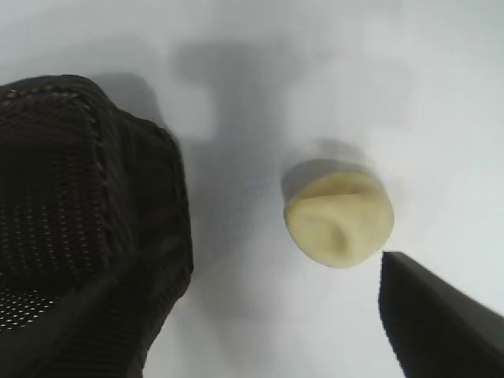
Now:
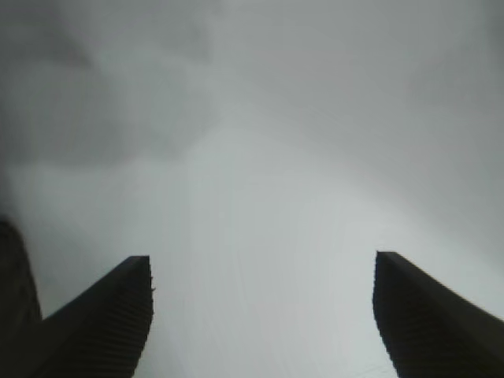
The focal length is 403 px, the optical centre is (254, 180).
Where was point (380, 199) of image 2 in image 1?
[460, 99]
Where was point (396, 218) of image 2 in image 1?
[488, 121]
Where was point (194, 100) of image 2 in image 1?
[226, 27]
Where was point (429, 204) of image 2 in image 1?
out of view
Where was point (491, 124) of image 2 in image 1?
out of view
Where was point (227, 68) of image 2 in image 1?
out of view
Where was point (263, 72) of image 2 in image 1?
out of view
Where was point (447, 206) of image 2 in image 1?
out of view
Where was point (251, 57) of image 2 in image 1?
out of view
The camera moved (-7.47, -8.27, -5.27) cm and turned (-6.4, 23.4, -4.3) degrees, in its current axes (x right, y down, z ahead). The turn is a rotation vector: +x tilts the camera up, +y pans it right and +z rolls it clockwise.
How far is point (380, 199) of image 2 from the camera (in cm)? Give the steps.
Match in image 1: (460, 99)
Lens distortion: small
With the camera's turn undone = (460, 99) rotated by (6.4, -23.4, 4.3) degrees = (289, 71)
Disparity in y = 71 - 199 = -128 px
Pixels from centre = 71 - 180 = -109 px
Depth = (focal length · move down - pixels from centre · move ahead) / disparity = (403 · (-8.27) - (-109) · (-5.27)) / (-128) = (-3332.81 - 574.43) / (-128) = -3907.24 / (-128) = 30.5 cm
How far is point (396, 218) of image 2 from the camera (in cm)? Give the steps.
Match in image 1: (488, 121)
Lens distortion: small
With the camera's turn undone = (488, 121) rotated by (6.4, -23.4, 4.3) degrees = (309, 95)
Disparity in y = 95 - 218 = -123 px
Pixels from centre = 95 - 180 = -85 px
Depth = (focal length · move down - pixels from centre · move ahead) / disparity = (403 · (-8.27) - (-85) · (-5.27)) / (-123) = (-3332.81 - 447.95) / (-123) = -3780.76 / (-123) = 30.7 cm
